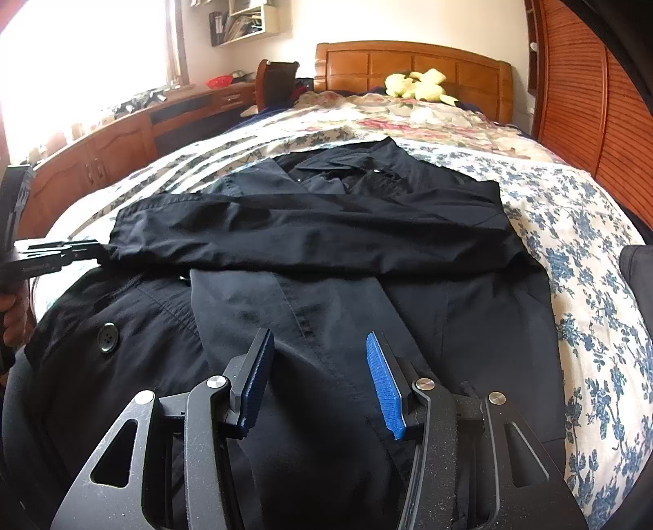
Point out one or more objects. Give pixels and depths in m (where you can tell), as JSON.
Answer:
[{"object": "wooden dresser", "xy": [114, 143]}, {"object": "black coat", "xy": [429, 310], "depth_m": 0.171}]

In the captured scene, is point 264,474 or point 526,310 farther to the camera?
point 526,310

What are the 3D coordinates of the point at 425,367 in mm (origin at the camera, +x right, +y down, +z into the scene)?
(59, 55, 124)

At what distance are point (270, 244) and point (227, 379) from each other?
147mm

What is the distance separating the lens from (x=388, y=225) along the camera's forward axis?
0.213 m

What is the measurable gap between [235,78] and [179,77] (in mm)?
533

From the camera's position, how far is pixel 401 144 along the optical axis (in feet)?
1.874

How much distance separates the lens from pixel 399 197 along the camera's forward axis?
31.4 centimetres

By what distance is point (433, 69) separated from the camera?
109.9 cm

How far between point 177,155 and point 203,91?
1.000 metres

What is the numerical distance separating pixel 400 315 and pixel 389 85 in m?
1.657

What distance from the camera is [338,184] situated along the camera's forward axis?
34.7 cm

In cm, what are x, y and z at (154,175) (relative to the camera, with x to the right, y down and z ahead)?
(-44.5, -25.3, 53.1)

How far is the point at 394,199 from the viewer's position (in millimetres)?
314

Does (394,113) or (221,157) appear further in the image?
(394,113)

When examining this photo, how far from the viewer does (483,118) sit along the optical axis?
105.0cm

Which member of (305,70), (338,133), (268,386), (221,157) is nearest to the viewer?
(268,386)

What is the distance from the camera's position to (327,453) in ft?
0.296
